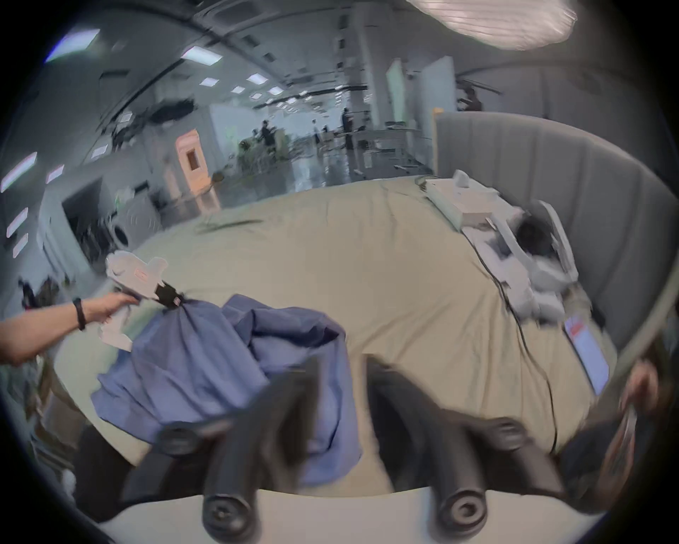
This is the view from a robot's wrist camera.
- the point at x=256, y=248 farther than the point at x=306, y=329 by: 29.5 cm.
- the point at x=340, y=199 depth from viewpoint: 80.2 cm.
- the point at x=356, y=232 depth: 56.6 cm.
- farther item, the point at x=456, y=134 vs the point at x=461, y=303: The point at x=456, y=134.
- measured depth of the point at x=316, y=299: 38.3 cm.
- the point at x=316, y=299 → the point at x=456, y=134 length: 90.8 cm.
